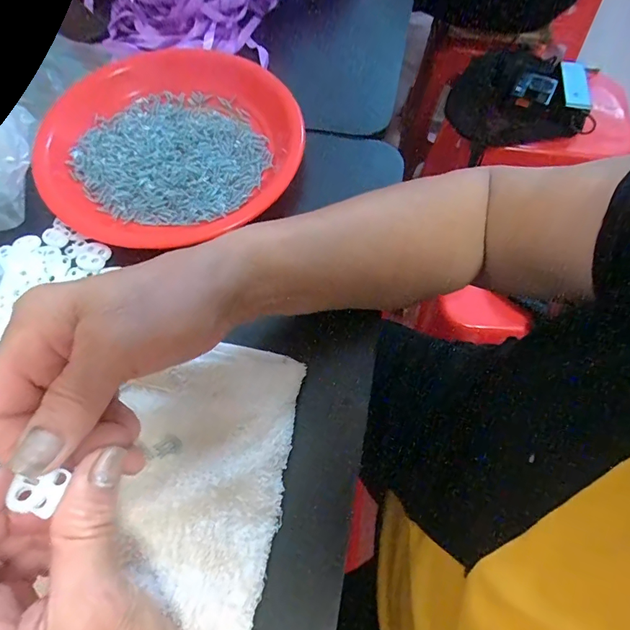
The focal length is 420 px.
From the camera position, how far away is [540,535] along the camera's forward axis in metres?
0.21

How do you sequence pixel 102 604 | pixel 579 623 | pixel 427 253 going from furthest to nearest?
pixel 427 253, pixel 579 623, pixel 102 604

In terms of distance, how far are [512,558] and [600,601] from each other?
4.2cm

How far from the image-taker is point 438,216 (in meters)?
0.29

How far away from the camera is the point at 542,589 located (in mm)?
199

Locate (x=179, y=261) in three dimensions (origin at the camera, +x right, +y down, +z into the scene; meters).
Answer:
(-0.067, -0.026, 0.207)

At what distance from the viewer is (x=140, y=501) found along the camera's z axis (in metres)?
0.24

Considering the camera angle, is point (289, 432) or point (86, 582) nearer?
point (86, 582)

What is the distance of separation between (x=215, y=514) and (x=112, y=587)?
0.09 metres

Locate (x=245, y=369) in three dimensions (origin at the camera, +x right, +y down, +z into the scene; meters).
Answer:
(-0.047, 0.036, 0.281)

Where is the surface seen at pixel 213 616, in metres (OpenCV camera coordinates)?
(-0.054, 0.160, 0.223)

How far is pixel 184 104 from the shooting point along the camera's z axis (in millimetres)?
410

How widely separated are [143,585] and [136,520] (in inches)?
1.33

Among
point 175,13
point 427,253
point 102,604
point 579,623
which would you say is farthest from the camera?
point 175,13

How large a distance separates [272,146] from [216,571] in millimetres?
334

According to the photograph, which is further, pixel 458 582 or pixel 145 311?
pixel 458 582

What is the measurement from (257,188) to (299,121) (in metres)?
0.07

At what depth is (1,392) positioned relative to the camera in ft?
0.56

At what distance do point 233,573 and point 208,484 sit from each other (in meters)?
0.05

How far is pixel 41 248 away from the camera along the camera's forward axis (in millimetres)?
340

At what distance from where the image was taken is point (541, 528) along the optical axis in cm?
21.1

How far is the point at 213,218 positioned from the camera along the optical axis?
354 millimetres

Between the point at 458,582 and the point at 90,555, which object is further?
the point at 458,582
